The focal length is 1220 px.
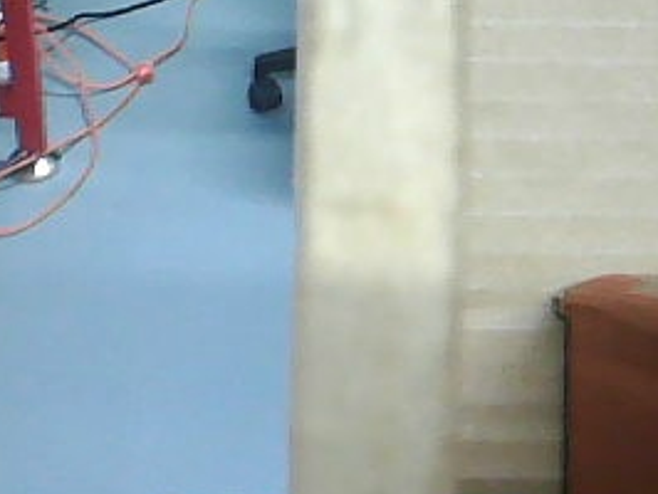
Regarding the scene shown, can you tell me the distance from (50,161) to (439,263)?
4.681ft

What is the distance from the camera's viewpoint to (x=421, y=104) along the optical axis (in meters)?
0.087

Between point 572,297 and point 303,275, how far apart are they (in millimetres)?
179

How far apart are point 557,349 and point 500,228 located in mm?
29

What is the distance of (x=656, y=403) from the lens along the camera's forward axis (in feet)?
0.752

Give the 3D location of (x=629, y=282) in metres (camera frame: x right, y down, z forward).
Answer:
(0.062, 0.007, 0.252)

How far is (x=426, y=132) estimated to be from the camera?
0.087 metres

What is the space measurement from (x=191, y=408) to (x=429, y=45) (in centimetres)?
113.8

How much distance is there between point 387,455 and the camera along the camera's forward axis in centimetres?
8.4

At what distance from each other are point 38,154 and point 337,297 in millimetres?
1436

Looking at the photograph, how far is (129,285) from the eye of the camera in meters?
1.308

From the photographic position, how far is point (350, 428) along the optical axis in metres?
0.084

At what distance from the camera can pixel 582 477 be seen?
10.23 inches

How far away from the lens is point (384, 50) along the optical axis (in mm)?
88

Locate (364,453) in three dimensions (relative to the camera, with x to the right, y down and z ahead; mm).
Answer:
(2, 14, 84)

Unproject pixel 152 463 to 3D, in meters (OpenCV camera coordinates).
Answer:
(-0.168, 0.206, 1.163)

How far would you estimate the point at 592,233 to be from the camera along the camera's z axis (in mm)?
265
